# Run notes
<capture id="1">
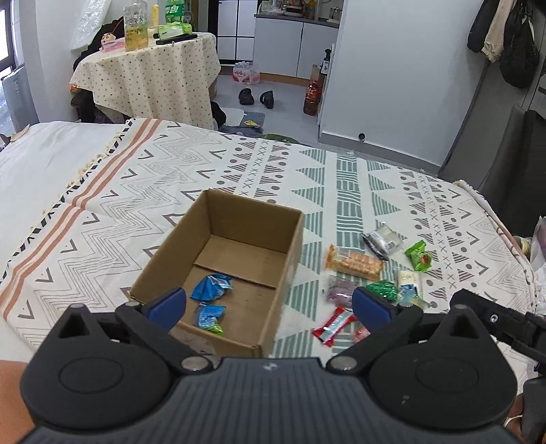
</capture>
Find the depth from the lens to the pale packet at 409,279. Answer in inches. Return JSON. {"value_in": 15.1}
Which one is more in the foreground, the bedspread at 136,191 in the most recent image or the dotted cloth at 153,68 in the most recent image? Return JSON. {"value": "bedspread"}
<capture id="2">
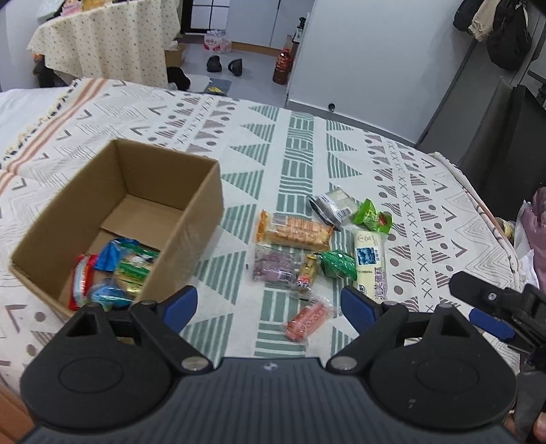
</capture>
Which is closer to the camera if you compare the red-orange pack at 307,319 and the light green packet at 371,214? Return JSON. {"value": "red-orange pack"}
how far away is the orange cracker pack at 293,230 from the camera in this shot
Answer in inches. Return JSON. {"value_in": 12.9}
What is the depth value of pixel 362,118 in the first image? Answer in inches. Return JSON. {"value_in": 57.6}
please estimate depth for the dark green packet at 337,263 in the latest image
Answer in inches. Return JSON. {"value_in": 11.3}
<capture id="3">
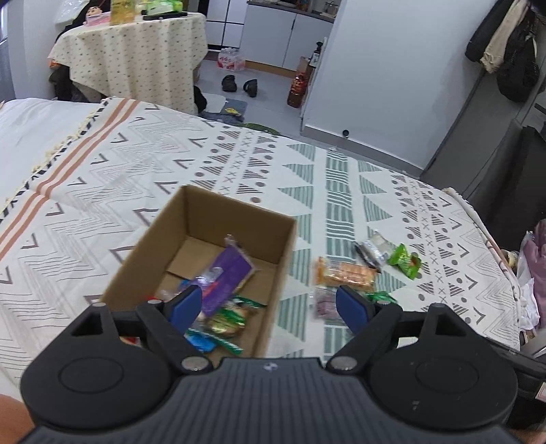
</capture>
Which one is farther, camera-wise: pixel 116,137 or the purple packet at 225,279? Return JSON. {"value": "pixel 116,137"}
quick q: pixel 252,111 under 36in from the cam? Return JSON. {"value": false}
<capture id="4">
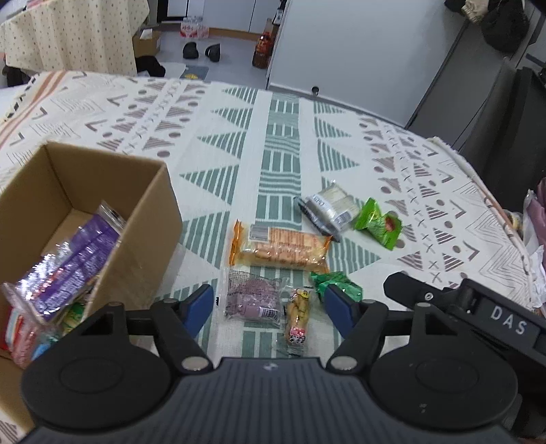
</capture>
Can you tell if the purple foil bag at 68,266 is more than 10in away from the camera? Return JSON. {"value": false}
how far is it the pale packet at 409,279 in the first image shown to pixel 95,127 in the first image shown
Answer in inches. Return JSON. {"value_in": 40.7}
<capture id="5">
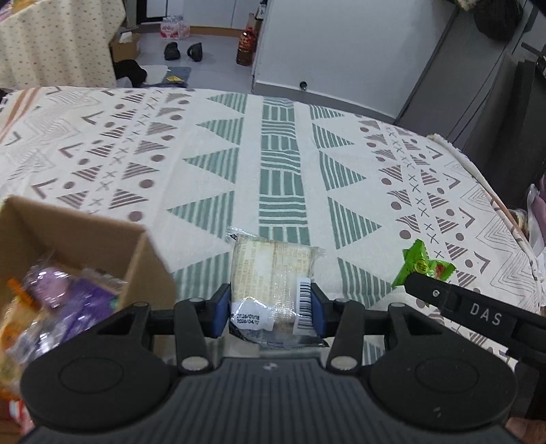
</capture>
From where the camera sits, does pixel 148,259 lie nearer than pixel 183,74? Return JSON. {"value": true}
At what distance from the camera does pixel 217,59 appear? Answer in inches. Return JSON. {"value_in": 60.1}
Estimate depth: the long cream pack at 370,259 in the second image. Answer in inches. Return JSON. {"value_in": 12.6}
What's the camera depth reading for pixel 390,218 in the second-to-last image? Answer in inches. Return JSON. {"value_in": 11.6}
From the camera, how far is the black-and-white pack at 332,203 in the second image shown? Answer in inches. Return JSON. {"value_in": 14.2}
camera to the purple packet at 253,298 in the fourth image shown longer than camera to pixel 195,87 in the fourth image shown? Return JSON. {"value": false}
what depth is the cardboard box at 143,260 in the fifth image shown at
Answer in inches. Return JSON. {"value_in": 4.9}
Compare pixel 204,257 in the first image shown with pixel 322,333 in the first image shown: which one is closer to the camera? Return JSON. {"value": "pixel 322,333 in the first image shown"}
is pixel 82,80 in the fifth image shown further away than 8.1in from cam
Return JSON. {"value": true}
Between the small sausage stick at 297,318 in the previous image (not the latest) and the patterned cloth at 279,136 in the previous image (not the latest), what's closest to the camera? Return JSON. {"value": "small sausage stick"}
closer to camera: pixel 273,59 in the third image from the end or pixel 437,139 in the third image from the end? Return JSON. {"value": "pixel 437,139 in the third image from the end"}
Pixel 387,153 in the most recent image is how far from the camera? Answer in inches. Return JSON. {"value_in": 15.6}
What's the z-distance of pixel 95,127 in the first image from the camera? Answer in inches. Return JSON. {"value_in": 27.9}
